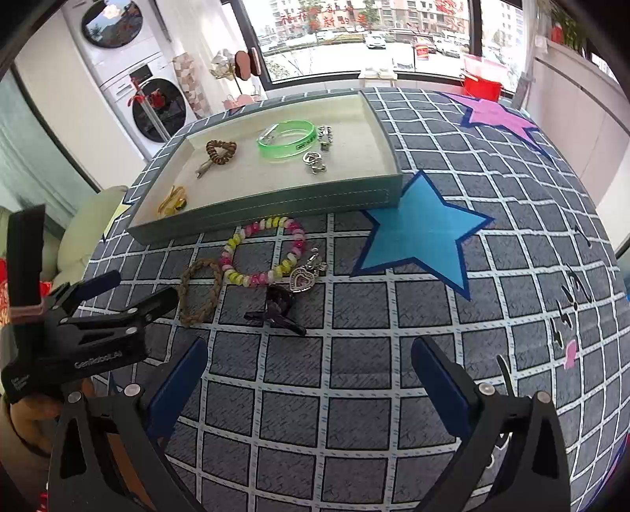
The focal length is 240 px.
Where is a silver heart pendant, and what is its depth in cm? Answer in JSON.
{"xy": [300, 279], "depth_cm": 17.4}
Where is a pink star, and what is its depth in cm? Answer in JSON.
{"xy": [488, 112], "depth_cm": 25.8}
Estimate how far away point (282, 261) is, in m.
0.182
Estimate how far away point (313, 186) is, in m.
0.176
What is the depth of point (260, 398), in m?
0.139
